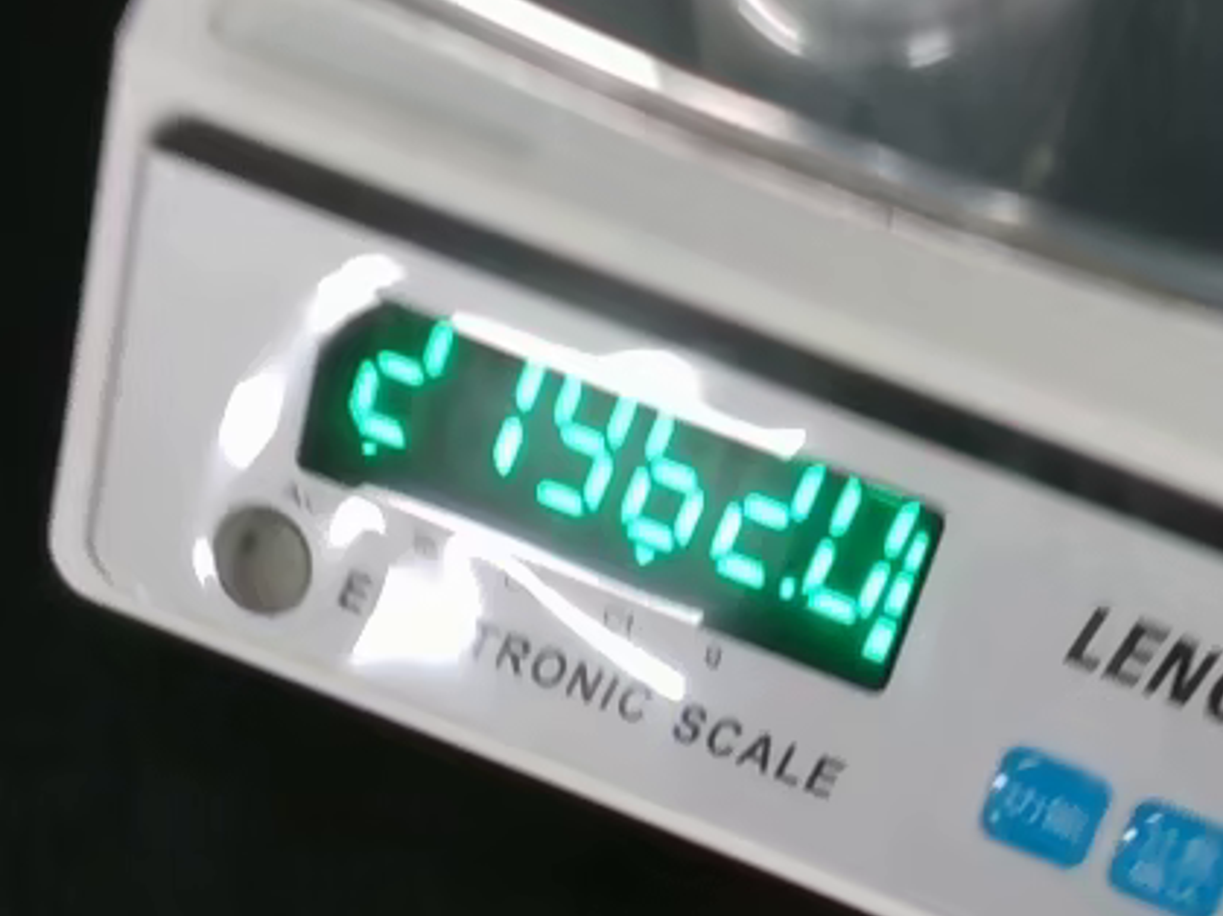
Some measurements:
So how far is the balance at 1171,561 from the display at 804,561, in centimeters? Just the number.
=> 4.1
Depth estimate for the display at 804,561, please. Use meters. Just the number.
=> 0.202
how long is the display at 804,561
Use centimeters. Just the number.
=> 7.3
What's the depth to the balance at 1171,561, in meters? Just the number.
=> 0.193
